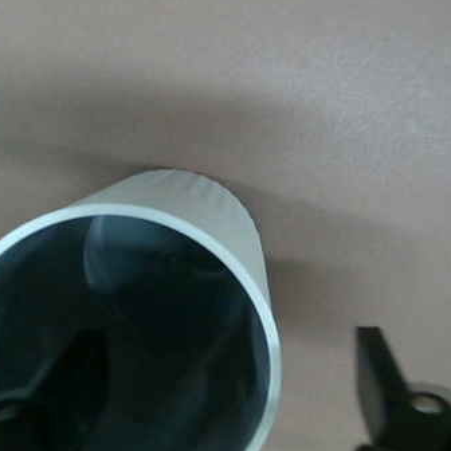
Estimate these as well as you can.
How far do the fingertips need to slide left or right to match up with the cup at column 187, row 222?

left by 0.9 centimetres

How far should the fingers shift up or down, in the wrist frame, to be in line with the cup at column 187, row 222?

up by 4.6 centimetres

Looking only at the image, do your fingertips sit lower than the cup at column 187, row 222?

yes

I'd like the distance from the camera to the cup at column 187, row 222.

13.4 centimetres

